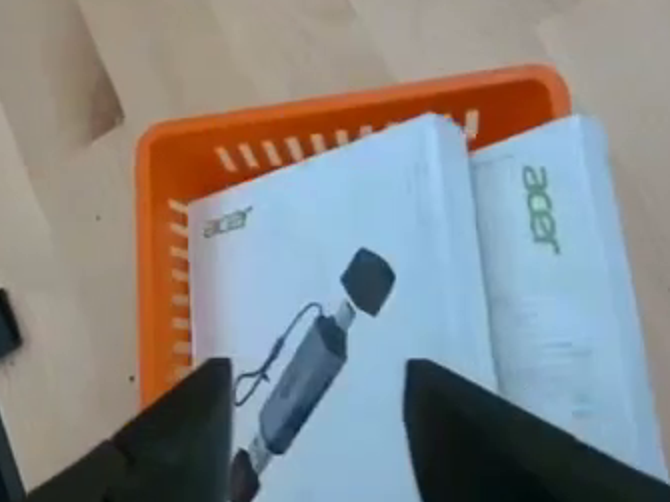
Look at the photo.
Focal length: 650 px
> in the picture how much farther away pixel 369,373 is than pixel 447,441
6.0 centimeters, approximately.
> in the picture how much farther away pixel 659,221 is than pixel 183,415
13.5 centimeters, approximately.
> in the picture how much farther away pixel 585,201 is than pixel 167,489
8.3 centimeters, approximately.
